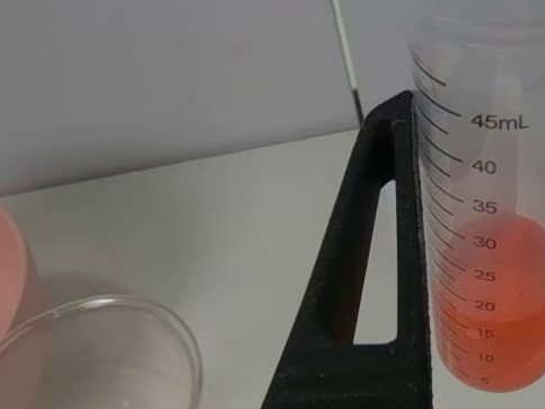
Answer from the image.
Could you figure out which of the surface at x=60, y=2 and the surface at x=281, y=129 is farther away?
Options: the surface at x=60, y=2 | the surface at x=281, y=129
the surface at x=281, y=129

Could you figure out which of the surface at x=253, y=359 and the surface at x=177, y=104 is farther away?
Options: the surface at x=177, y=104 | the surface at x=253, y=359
the surface at x=177, y=104

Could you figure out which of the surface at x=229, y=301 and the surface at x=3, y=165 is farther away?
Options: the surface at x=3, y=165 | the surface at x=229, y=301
the surface at x=3, y=165

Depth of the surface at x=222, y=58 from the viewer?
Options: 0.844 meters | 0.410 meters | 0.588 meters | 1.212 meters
0.410 meters

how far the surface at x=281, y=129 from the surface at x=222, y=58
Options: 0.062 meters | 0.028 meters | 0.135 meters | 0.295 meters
0.062 meters

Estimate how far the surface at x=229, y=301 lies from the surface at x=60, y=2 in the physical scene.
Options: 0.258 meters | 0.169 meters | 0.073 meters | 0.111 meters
0.169 meters

